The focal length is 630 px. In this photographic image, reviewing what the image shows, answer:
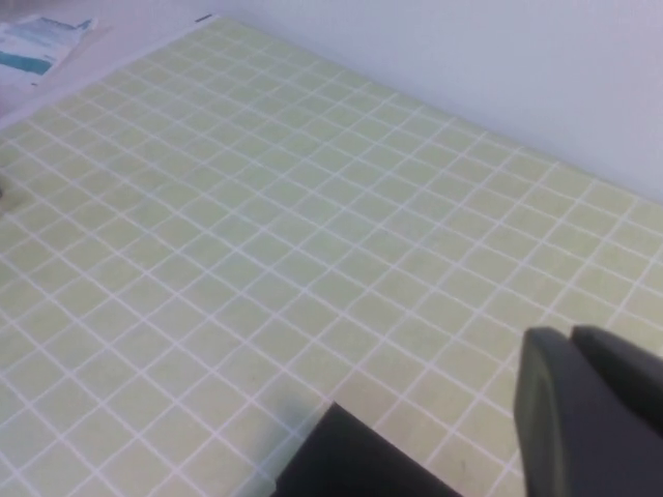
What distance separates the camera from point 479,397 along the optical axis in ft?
1.734

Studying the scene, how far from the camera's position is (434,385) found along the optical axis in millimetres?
538

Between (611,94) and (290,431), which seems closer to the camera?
(290,431)

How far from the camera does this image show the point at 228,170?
765 millimetres

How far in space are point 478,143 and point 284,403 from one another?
44.1 centimetres

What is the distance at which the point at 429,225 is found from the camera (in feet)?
2.257

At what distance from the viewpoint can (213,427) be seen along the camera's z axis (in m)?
0.516

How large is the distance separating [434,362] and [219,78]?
1.904 feet

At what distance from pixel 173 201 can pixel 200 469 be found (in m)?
0.337

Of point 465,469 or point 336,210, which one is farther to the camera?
point 336,210

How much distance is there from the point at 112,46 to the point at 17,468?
68.0 centimetres

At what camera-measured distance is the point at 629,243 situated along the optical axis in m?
0.656

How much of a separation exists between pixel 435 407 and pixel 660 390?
1.474ft

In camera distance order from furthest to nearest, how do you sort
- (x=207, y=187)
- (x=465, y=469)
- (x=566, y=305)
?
(x=207, y=187)
(x=566, y=305)
(x=465, y=469)

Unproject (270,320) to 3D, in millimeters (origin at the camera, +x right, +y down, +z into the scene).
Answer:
(-56, 56, 595)

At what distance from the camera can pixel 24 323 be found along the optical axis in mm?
590

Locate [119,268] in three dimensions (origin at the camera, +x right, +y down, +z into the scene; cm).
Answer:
(-21.3, 0.7, 64.2)

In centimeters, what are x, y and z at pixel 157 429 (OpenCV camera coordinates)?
(-14.0, 13.6, 51.5)

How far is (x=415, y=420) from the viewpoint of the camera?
51.4cm

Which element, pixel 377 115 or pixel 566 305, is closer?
pixel 566 305

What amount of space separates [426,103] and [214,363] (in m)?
0.481

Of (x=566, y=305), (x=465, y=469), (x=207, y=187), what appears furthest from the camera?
(x=207, y=187)

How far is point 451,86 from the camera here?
79.2cm
